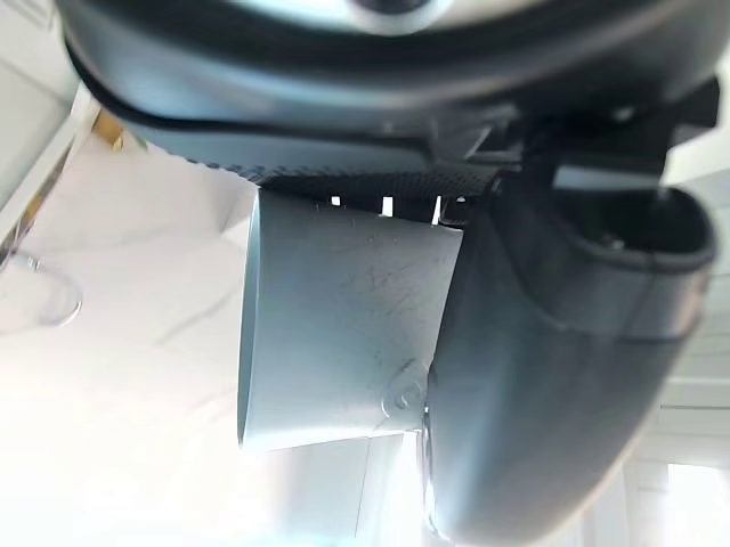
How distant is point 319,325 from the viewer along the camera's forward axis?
0.083m

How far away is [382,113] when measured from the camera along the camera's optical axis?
4.7 cm

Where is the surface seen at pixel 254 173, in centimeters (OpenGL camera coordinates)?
(-2.7, 2.5, -7.3)

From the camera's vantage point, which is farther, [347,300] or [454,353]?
[347,300]

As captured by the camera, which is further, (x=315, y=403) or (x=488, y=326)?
(x=315, y=403)

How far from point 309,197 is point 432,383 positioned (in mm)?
58

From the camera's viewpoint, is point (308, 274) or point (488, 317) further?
point (308, 274)

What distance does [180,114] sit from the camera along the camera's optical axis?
0.171 feet

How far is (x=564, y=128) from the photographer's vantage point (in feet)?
0.158

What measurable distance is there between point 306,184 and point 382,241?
0.96 inches

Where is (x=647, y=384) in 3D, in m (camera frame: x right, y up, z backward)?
(0.038, -0.013, -0.048)

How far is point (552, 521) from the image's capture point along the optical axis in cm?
6.7

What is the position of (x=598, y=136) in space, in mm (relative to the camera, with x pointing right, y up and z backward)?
(30, 21, -47)

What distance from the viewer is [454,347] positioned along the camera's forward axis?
0.064 meters

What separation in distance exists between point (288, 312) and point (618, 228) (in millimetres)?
65

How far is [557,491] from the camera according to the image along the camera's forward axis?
0.062 metres

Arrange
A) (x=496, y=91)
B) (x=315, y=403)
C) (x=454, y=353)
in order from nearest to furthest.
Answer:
(x=496, y=91) < (x=454, y=353) < (x=315, y=403)

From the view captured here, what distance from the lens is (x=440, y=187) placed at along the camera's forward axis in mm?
83

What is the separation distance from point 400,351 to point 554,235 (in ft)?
0.173

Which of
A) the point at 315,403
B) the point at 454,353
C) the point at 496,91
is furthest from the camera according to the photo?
the point at 315,403

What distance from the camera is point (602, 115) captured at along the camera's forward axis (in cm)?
4.6

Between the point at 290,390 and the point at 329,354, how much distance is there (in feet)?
0.041
